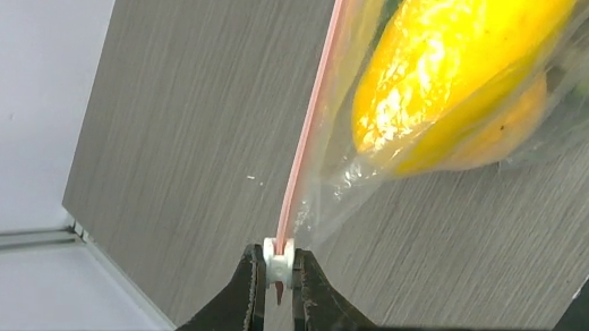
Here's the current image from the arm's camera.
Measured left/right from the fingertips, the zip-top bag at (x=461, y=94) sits 6.1 centimeters to the right.
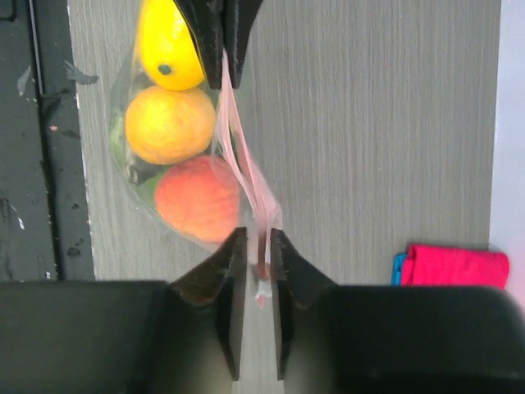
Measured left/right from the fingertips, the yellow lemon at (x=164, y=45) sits 5.3 centimeters to the left.
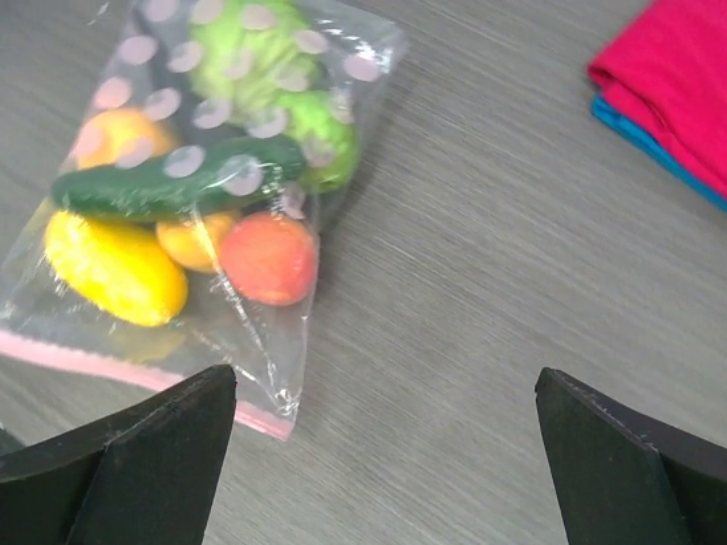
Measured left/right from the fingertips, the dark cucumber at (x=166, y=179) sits 13.8 centimeters to the left.
